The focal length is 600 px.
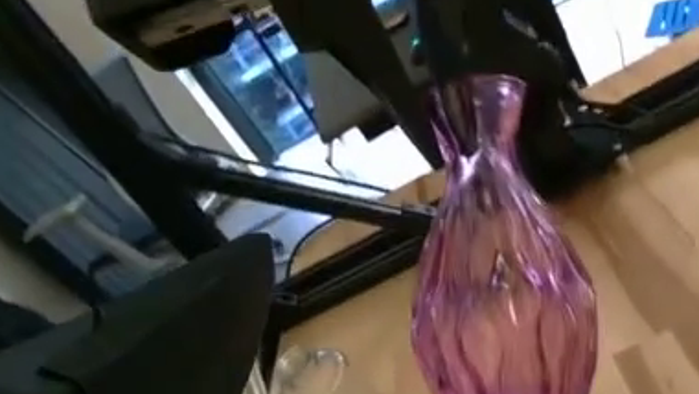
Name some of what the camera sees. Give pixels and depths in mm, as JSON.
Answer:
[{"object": "vase", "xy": [495, 302], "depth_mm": 168}]

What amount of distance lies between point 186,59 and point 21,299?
279.9 cm

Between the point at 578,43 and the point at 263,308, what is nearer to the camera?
the point at 263,308

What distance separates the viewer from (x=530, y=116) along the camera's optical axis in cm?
57.4

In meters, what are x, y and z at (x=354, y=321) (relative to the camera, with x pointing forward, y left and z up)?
(0.633, -0.008, -0.127)

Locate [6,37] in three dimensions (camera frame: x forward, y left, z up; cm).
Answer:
(52.7, 27.9, 13.2)

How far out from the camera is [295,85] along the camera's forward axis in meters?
3.597

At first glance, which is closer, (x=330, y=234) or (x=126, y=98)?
(x=330, y=234)

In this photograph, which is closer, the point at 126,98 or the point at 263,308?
the point at 263,308

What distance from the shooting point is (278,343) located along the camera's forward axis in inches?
26.85

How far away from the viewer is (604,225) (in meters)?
0.518

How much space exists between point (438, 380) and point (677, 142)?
1.566ft

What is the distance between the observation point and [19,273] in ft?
8.999

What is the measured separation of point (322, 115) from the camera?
105.7 centimetres

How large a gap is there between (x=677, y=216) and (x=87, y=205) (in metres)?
2.170

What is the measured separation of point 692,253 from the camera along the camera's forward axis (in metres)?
0.434

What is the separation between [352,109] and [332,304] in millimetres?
412

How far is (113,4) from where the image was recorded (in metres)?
0.195
